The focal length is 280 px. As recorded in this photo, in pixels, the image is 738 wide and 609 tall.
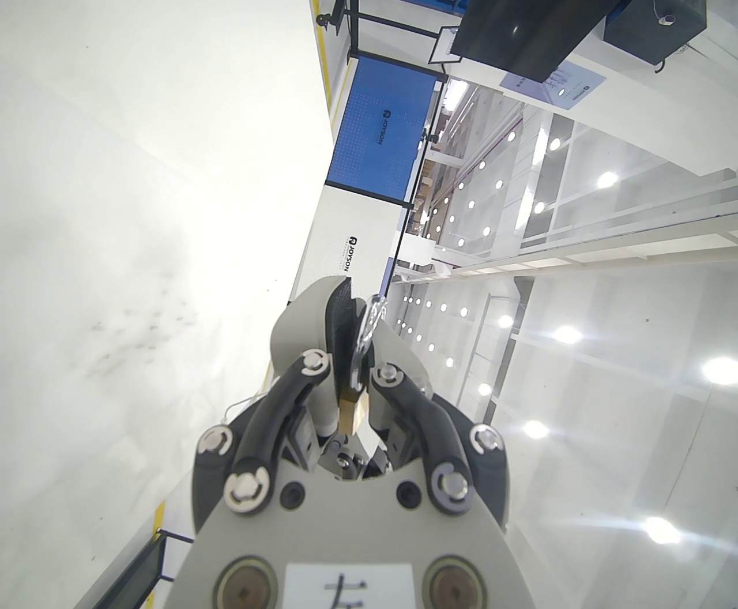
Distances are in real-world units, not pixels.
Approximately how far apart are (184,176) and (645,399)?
263.30 inches

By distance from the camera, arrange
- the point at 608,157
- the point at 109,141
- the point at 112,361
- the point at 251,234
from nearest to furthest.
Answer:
the point at 109,141
the point at 112,361
the point at 251,234
the point at 608,157

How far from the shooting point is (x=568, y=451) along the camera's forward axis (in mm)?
5046

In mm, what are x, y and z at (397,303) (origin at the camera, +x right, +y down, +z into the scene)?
(1373, -47, 9714)

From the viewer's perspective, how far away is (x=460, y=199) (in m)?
8.430

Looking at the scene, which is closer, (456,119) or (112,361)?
(112,361)

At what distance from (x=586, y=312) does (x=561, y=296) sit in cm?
66.0

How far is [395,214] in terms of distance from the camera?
116.06 inches

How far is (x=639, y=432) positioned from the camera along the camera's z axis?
427.2 centimetres

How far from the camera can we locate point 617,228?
16.154 ft

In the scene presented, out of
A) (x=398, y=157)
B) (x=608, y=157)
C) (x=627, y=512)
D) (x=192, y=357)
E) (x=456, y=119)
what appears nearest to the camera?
(x=192, y=357)

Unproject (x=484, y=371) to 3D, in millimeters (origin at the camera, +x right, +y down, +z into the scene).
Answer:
(3378, 1810, 7357)

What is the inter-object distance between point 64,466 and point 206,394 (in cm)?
19.1

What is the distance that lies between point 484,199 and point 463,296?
2846 millimetres

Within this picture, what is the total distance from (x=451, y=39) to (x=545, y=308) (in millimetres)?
5897

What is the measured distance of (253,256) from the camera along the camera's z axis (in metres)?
0.354

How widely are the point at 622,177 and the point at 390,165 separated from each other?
4887 millimetres

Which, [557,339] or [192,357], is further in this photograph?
[557,339]

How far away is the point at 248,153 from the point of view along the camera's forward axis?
0.259 metres

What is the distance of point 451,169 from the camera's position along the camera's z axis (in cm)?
846.2

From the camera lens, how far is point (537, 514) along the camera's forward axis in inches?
204.32

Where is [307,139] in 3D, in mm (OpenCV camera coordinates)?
(-77, -247, 408)

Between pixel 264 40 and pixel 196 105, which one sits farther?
pixel 264 40
